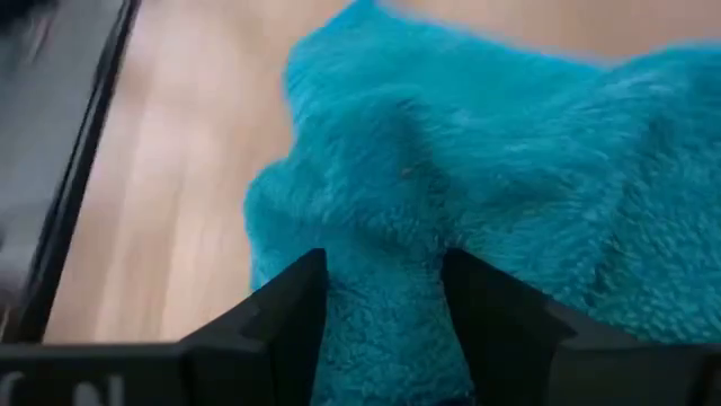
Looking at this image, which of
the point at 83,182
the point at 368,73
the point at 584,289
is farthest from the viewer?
the point at 83,182

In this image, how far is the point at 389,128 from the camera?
0.115 metres

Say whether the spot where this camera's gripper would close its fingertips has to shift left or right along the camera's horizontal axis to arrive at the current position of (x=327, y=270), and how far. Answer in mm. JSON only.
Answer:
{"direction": "left", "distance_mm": 20}

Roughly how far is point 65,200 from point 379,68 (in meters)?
0.227

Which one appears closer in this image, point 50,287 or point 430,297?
point 430,297

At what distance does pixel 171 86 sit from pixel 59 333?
154 mm

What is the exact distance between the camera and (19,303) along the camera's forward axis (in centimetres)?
19.8

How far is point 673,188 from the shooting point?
92 mm

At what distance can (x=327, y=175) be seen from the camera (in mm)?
115

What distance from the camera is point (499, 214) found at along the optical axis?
10.1 centimetres

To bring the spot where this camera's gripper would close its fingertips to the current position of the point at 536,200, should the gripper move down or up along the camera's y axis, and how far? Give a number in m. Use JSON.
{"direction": "up", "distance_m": 0.020}

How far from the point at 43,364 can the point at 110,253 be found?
192mm

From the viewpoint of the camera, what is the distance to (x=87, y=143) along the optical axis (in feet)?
0.831

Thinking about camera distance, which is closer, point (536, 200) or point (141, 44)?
point (536, 200)

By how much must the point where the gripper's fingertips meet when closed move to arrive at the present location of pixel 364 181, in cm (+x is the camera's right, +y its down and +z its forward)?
(-1.0, -2.6, 0.2)

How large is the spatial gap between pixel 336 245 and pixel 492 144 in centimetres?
5.5

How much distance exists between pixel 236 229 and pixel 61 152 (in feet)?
0.646

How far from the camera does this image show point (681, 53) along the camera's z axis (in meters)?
0.099

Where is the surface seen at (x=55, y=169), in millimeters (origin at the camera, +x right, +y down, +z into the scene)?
(-216, -25, 255)

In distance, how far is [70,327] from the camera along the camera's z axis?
0.611ft

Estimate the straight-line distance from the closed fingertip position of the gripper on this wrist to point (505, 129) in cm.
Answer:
5.3

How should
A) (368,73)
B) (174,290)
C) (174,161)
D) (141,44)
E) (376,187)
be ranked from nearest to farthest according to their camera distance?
(376,187), (368,73), (174,290), (174,161), (141,44)

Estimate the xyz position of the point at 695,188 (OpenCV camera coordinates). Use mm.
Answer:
(84, -4, 90)

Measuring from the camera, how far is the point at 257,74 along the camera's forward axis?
7.75 inches

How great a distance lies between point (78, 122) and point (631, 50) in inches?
13.08

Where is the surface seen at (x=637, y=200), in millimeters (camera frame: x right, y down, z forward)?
(70, -1, 92)
